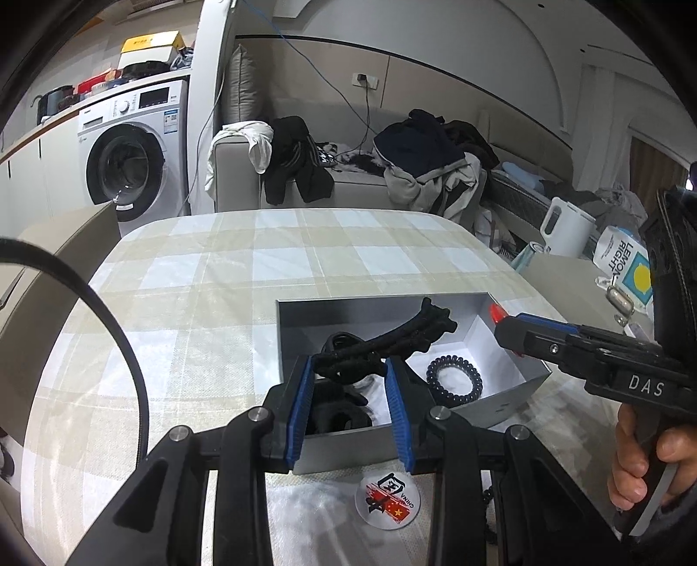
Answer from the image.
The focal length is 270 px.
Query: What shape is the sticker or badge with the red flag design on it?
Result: Round
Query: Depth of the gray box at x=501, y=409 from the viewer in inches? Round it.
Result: ~6 inches.
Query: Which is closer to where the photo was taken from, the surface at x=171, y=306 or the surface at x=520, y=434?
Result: The surface at x=520, y=434.
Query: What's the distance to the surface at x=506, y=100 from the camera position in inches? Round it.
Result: ~61 inches.
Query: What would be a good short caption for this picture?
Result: Grippers reaching toward an open box
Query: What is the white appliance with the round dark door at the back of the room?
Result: It is a front-loading washing machine.
